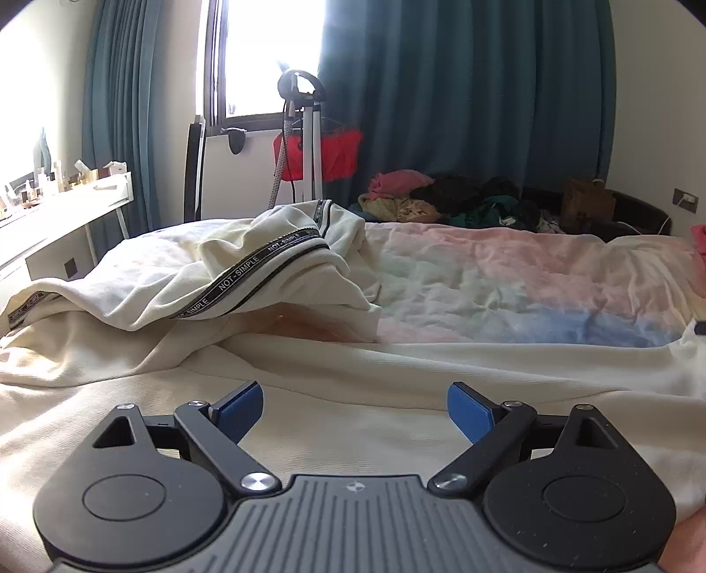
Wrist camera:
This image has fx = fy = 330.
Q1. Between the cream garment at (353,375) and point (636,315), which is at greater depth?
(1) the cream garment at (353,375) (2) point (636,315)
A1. (2)

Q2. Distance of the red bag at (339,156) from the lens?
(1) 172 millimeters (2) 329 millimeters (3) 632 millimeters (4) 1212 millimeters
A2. (4)

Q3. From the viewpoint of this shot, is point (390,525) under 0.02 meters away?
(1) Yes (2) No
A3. (2)

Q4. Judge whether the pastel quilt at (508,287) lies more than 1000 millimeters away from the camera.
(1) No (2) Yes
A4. (1)

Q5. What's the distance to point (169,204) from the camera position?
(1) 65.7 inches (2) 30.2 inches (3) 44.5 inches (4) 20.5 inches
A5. (1)

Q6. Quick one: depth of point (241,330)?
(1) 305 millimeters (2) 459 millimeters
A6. (1)

